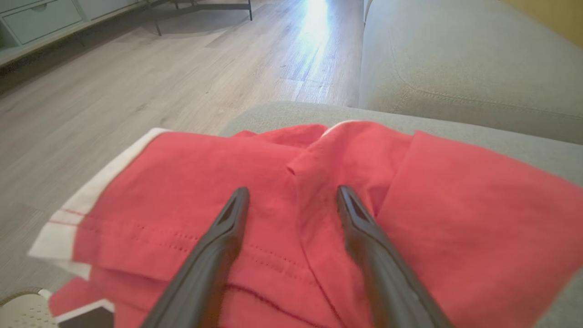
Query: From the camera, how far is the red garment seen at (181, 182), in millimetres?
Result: Its depth is about 106 mm.
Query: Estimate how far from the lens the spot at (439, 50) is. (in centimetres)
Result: The camera is 46.6 cm from the spot at (439, 50).
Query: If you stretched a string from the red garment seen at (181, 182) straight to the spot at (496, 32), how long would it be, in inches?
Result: That's roughly 31.3 in.
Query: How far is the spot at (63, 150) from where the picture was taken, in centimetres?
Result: Somewhere near 81.3 cm.
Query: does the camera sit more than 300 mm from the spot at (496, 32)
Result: Yes.
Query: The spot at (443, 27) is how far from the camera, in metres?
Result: It's 0.555 m away.
